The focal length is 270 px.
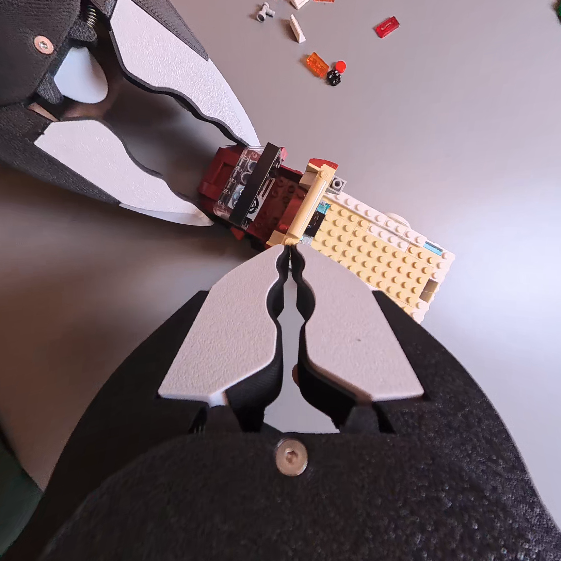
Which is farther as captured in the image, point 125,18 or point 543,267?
point 543,267

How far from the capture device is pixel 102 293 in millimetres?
215

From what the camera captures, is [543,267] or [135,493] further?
[543,267]

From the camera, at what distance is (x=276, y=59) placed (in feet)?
0.657

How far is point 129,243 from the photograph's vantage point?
0.696 ft

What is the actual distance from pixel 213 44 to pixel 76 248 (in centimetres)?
18.6

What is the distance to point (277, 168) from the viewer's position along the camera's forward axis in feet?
0.559

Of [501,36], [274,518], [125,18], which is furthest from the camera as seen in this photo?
[501,36]

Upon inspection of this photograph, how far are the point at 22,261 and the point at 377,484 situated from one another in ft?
0.888

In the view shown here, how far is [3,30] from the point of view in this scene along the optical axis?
103 mm

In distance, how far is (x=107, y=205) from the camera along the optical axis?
21.0cm

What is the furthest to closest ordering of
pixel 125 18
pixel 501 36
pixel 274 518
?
pixel 501 36 > pixel 125 18 > pixel 274 518

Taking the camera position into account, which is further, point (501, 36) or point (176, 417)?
point (501, 36)

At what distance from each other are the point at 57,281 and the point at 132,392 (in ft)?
0.656

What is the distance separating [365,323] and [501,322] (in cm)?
20.3

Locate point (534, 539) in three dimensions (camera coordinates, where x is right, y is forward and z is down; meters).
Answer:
(0.040, 0.044, 0.040)

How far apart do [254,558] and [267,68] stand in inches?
10.14

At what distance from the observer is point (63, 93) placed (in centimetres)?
13.6

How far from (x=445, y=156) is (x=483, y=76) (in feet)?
0.229

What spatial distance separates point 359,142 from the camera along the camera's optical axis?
8.06 inches

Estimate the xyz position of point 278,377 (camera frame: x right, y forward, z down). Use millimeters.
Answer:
(0, 79, 27)

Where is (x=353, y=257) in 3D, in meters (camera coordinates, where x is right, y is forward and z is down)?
(0.051, 0.185, -0.016)

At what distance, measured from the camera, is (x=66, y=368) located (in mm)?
220
